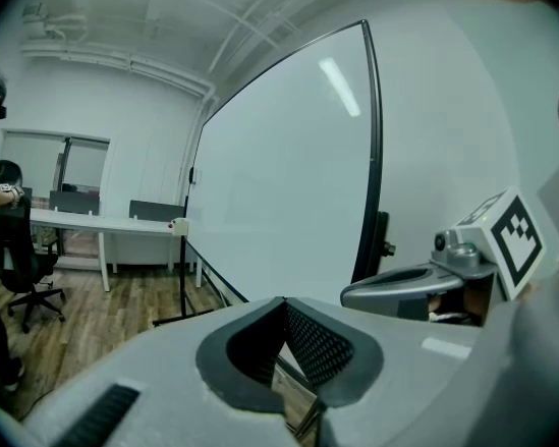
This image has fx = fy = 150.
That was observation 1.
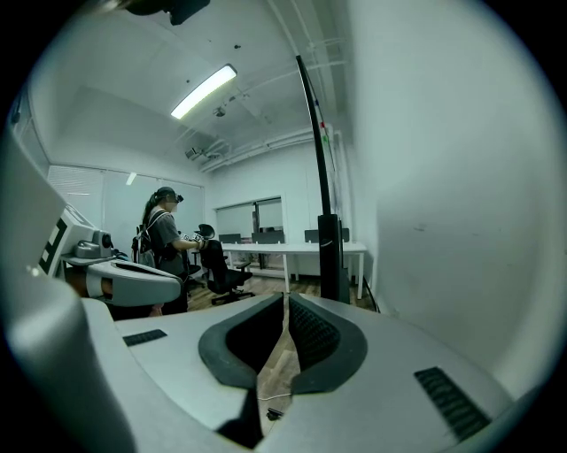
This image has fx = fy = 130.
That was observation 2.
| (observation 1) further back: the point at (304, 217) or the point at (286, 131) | the point at (286, 131) |
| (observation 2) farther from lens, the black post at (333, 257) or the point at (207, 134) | the point at (207, 134) |
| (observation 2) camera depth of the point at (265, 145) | 2.566 m |
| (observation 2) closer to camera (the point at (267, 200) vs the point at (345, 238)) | the point at (345, 238) |
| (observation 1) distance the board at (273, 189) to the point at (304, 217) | 0.129 m |
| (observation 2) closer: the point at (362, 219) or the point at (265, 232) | the point at (362, 219) |
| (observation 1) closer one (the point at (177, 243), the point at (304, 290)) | the point at (304, 290) |
